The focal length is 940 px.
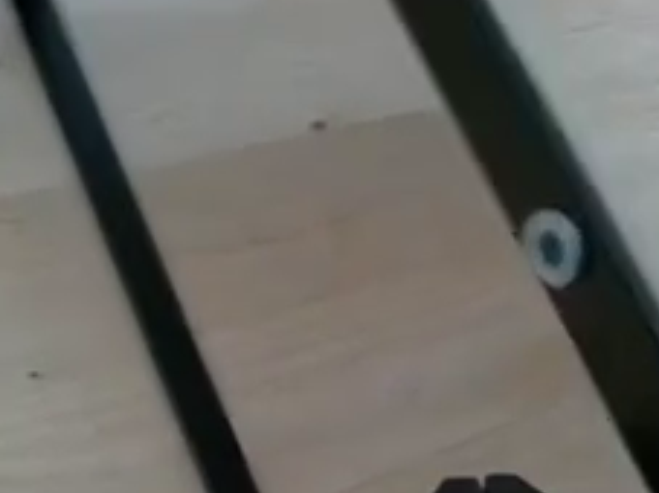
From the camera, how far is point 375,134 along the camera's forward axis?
0.270 m

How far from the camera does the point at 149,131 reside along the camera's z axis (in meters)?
0.250

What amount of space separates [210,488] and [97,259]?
0.062 metres

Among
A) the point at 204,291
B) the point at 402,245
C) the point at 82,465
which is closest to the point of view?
the point at 82,465

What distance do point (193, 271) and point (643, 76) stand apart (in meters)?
0.170

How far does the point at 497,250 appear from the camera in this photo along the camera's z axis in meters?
0.264

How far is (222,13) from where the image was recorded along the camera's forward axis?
27.5cm

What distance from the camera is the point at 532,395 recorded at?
0.245 metres

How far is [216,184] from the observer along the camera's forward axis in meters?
0.248

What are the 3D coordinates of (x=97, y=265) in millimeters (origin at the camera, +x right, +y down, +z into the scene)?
(-55, 5, 229)

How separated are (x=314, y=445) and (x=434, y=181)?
87 millimetres

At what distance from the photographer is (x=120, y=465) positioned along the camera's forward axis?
0.207m

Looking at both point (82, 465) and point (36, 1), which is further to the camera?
point (36, 1)

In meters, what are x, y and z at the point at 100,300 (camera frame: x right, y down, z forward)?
(-0.054, 0.013, 0.224)

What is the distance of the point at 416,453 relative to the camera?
0.228 m

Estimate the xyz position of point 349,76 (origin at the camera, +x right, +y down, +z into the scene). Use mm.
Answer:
(6, -48, 278)

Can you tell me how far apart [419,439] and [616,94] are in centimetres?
14.2

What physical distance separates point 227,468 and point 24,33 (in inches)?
4.94

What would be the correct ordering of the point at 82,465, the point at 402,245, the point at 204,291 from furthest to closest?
the point at 402,245 > the point at 204,291 > the point at 82,465

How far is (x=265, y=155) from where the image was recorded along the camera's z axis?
0.842 feet

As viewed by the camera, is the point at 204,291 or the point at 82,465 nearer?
the point at 82,465

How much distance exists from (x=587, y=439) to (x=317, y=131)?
112 mm
